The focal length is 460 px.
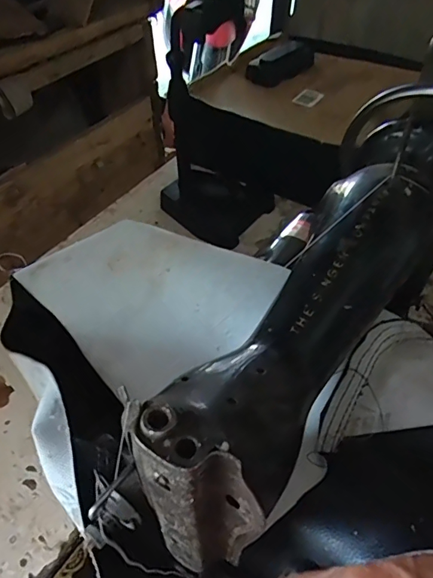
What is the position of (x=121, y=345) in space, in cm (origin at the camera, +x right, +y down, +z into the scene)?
(-7.5, 4.5, 36.6)

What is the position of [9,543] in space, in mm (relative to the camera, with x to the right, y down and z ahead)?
(-146, 179, 326)

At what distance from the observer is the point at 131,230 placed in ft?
1.288

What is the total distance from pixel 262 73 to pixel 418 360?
481 mm

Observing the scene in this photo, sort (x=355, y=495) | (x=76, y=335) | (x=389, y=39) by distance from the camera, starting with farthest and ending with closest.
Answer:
(x=389, y=39), (x=76, y=335), (x=355, y=495)

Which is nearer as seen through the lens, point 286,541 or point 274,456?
point 274,456

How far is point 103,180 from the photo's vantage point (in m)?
0.744

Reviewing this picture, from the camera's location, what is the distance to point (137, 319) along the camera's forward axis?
0.366 meters

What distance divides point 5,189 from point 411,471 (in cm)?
56.9

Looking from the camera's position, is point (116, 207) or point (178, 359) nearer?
point (178, 359)

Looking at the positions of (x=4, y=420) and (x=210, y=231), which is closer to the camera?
(x=4, y=420)

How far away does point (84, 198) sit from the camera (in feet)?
2.385

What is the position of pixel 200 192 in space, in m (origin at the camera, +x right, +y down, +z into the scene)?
(-0.020, -0.118, 0.570)

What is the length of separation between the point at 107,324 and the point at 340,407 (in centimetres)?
19.3

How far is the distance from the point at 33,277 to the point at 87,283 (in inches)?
2.47

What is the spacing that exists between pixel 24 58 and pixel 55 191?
6.80 inches

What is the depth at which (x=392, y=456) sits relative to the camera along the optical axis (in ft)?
0.922

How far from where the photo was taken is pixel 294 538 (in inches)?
10.42

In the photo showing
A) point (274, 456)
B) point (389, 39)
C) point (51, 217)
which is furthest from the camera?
point (389, 39)

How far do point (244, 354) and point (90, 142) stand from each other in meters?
0.578

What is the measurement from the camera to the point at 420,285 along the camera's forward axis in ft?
1.064

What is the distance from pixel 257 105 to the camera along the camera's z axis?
60.8 cm

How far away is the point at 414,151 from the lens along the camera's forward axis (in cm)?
33.6
